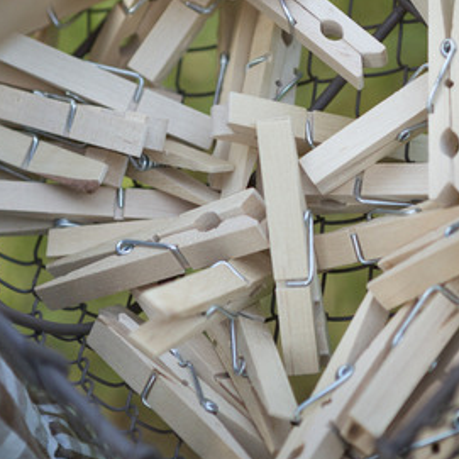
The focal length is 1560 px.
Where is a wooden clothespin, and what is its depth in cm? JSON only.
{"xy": [292, 249], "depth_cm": 43.4}
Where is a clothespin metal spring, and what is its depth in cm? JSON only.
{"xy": [310, 254], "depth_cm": 43.3}
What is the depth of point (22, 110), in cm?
46.4
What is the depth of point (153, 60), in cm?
48.0
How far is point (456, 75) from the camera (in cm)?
42.3
